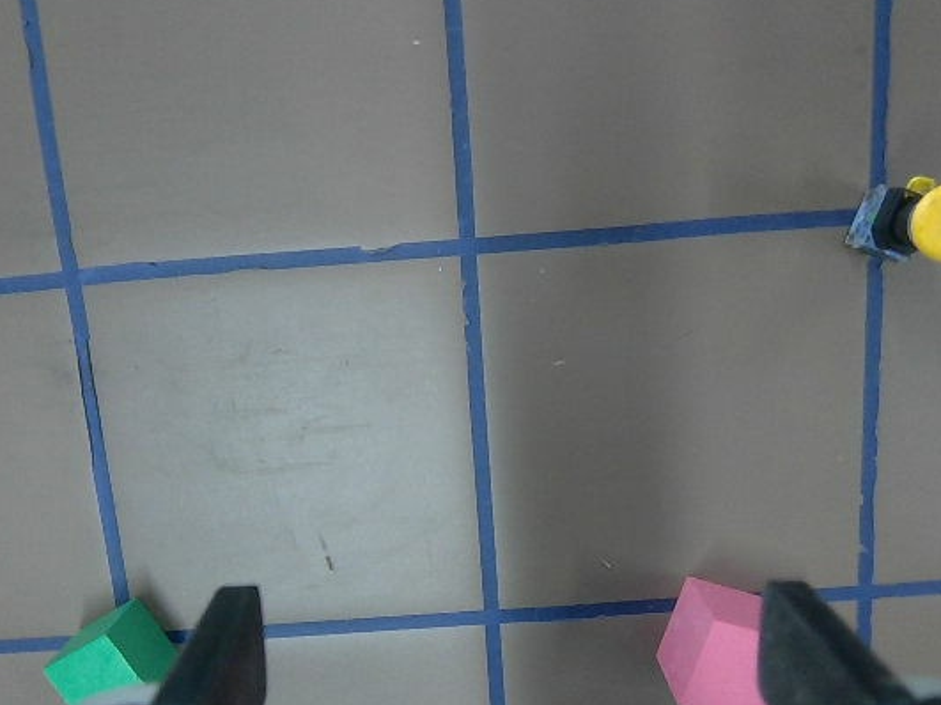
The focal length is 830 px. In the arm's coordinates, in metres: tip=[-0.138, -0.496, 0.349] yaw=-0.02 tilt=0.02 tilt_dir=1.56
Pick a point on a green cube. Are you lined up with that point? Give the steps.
Green cube: at (124, 647)
Where the gripper would land: (484, 354)
Offset right in the picture ~ -0.220 m
Offset up in the picture ~ -0.169 m
Picture right, in the arm's axes = (cos(yaw), sin(yaw)) = (cos(-0.02), sin(-0.02)) = (1.000, -0.020)
Picture up, in the arm's axes = (-sin(yaw), cos(yaw)) = (0.020, 1.000)
Move = offset right * picture right + offset up * picture up = -0.220 * (1.000, -0.020) + (-0.169) * (0.020, 1.000) = (-0.223, -0.165) m
Target = tip + move = (-0.138, -0.496) + (-0.223, -0.165) = (-0.361, -0.661) m
Distance to move = sqrt((-0.223)**2 + (-0.165)**2) = 0.277 m
Lined up (within 0.02 m)? 0.277 >= 0.02, so no
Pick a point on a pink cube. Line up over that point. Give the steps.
Pink cube: at (711, 642)
Where the gripper would land: (484, 354)
Offset right in the picture ~ 0.125 m
Offset up in the picture ~ -0.159 m
Picture right, in the arm's axes = (cos(yaw), sin(yaw)) = (cos(-0.02), sin(-0.02)) = (1.000, -0.020)
Picture up, in the arm's axes = (-sin(yaw), cos(yaw)) = (0.020, 1.000)
Move = offset right * picture right + offset up * picture up = 0.125 * (1.000, -0.020) + (-0.159) * (0.020, 1.000) = (0.122, -0.162) m
Target = tip + move = (-0.138, -0.496) + (0.122, -0.162) = (-0.016, -0.658) m
Distance to move = sqrt(0.122**2 + (-0.162)**2) = 0.203 m
Already lined up (within 0.02 m)? 0.203 >= 0.02, so no
